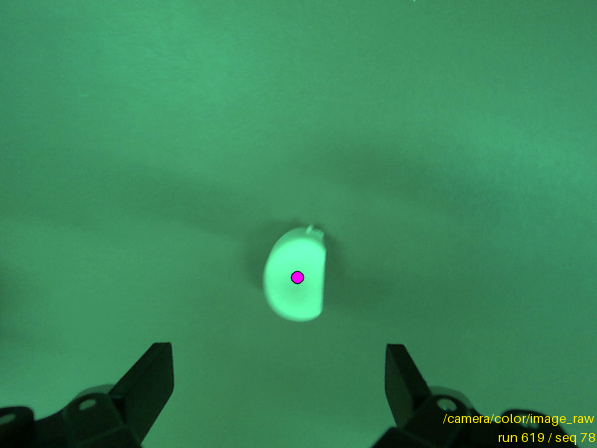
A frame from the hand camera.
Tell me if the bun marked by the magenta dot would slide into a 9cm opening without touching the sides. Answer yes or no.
yes
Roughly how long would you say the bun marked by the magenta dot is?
6.5cm
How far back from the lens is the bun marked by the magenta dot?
24.7cm
